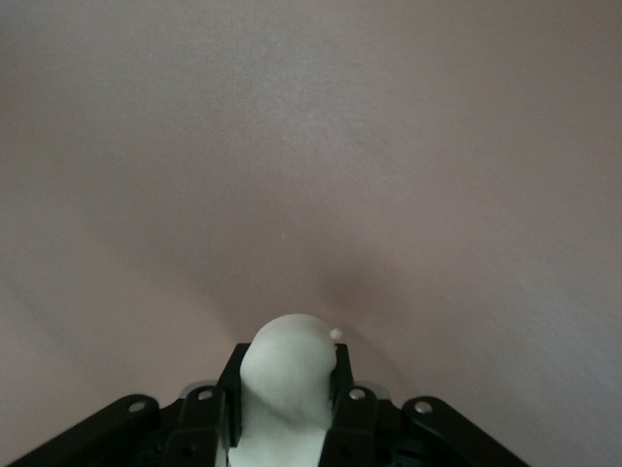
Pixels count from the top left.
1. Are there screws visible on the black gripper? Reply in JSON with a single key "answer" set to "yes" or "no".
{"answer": "yes"}
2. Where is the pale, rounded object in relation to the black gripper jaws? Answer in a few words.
Between the jaws
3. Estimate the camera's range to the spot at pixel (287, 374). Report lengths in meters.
0.126 metres.
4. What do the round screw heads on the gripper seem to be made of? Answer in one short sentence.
They seem to be made of metal.
